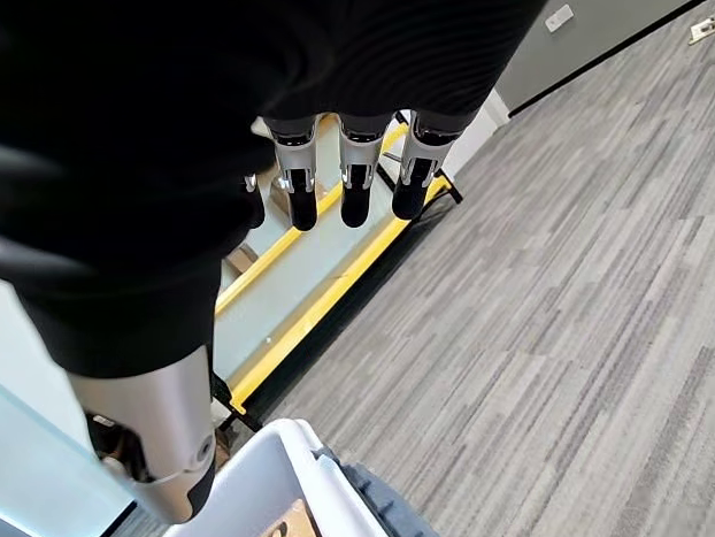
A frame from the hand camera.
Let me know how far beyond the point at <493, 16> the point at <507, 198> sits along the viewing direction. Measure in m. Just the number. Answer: 1.292
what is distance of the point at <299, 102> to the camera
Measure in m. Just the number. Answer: 0.084
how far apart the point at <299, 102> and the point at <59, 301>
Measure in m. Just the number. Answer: 0.063
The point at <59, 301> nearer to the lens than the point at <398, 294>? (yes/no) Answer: yes
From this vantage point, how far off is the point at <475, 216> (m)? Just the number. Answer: 1.439
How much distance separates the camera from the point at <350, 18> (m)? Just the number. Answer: 0.060
